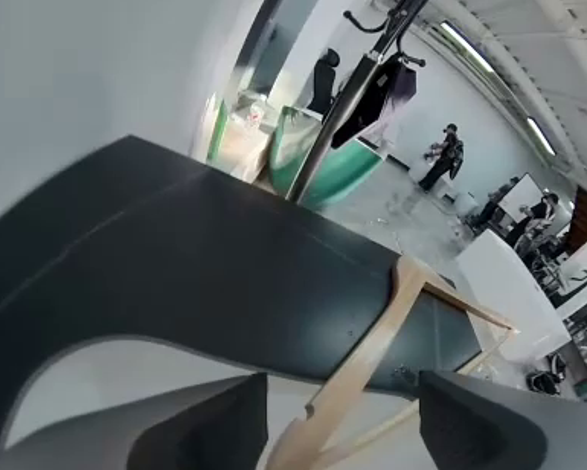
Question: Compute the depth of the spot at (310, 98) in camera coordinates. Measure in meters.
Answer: 2.281 m, roughly.

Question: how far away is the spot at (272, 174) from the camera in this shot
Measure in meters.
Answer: I'd say 1.536 m.

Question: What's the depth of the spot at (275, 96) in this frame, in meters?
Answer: 1.746 m.

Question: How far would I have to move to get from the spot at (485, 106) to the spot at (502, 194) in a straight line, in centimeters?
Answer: ~176.0 cm

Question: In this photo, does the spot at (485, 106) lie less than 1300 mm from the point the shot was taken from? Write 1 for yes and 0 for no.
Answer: 0

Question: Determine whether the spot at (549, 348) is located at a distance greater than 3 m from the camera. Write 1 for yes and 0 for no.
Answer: 0

